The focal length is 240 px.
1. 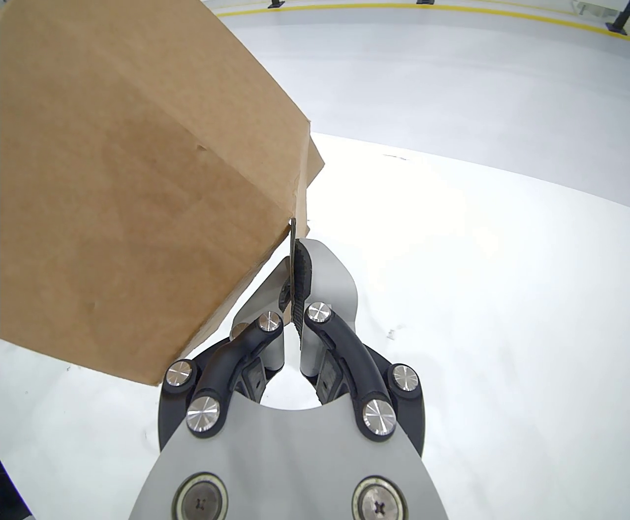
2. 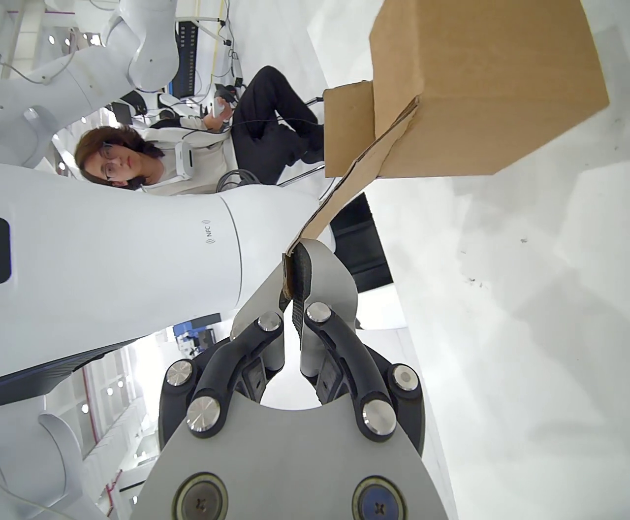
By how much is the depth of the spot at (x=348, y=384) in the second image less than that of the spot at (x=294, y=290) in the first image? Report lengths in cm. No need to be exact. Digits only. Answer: 4
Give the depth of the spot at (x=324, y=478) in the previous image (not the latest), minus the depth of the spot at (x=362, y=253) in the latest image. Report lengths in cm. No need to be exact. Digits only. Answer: -75
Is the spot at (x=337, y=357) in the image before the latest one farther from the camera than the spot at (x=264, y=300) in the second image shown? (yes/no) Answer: no
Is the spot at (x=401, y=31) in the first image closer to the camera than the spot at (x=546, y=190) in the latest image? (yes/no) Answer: no
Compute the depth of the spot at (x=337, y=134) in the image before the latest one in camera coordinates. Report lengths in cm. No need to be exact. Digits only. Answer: 135
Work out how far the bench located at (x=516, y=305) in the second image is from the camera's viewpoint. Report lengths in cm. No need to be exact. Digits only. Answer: 18
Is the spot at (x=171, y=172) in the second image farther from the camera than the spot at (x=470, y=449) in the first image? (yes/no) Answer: yes
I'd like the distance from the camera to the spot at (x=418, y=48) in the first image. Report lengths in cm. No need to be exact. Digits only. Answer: 155
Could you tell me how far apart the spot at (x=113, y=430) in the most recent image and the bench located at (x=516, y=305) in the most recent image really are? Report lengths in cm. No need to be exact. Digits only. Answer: 527
